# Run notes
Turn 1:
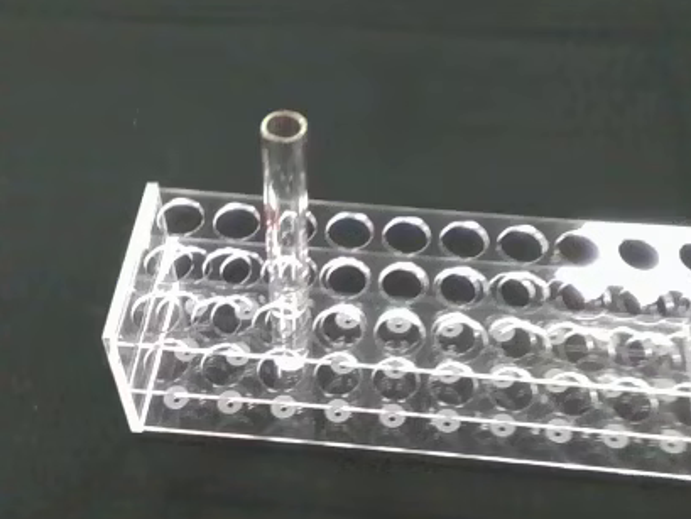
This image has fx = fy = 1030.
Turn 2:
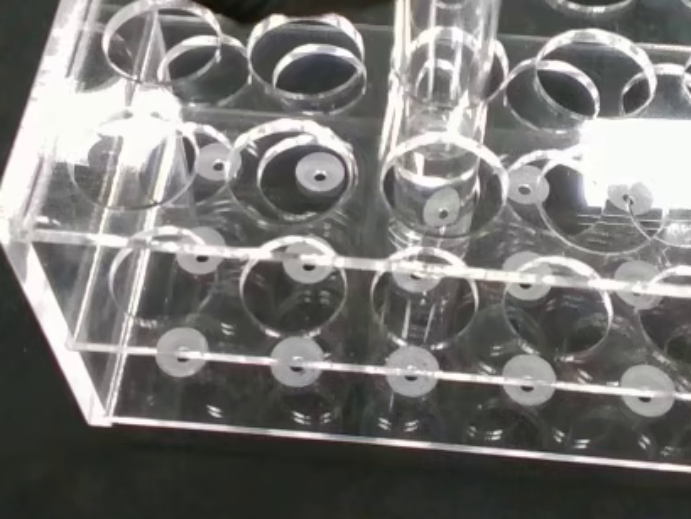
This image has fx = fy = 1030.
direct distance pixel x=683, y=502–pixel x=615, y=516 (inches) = 0.5
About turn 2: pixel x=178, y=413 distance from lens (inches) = 8.3
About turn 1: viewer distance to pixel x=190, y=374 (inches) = 17.3
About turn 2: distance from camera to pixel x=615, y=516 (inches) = 8.0
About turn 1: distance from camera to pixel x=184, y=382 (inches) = 17.3
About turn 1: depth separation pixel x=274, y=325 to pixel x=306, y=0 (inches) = 8.4
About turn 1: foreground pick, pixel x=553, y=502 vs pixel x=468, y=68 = pixel x=553, y=502
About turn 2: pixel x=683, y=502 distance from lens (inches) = 8.1
